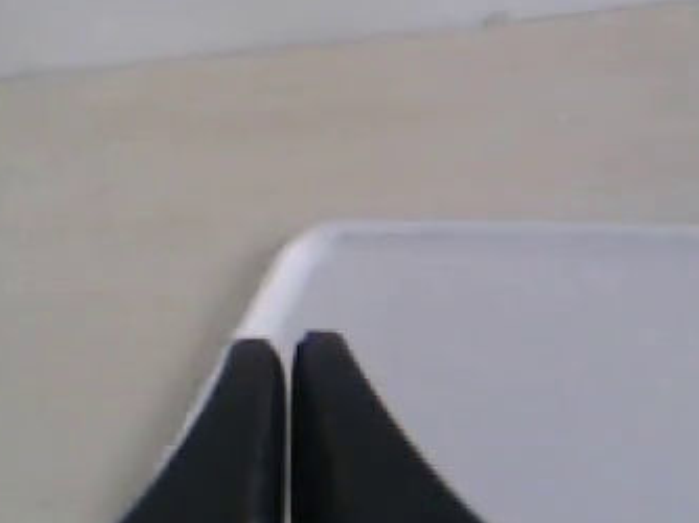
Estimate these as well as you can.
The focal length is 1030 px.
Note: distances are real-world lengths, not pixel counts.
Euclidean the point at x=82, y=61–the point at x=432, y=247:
16 in
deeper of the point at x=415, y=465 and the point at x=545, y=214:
The point at x=545, y=214
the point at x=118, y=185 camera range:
26 in
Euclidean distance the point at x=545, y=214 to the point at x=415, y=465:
17 in
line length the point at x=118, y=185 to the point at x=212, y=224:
4 in
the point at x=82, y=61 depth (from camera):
32 in
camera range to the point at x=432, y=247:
21 in
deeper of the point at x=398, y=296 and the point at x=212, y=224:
The point at x=212, y=224
